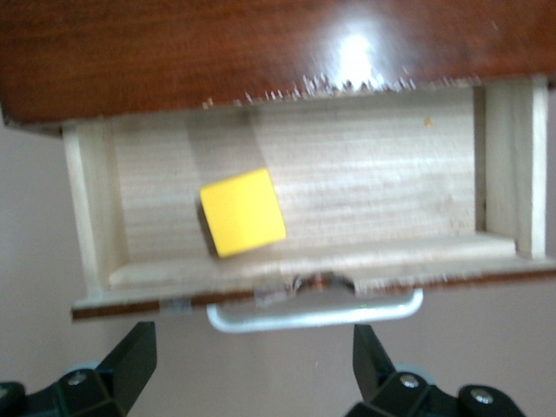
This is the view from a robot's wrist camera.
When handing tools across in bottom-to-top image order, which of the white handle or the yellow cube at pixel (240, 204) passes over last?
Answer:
the yellow cube
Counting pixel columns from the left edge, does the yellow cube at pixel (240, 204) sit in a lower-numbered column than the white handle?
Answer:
yes
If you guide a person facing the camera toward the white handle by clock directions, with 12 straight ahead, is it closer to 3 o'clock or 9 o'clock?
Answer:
9 o'clock
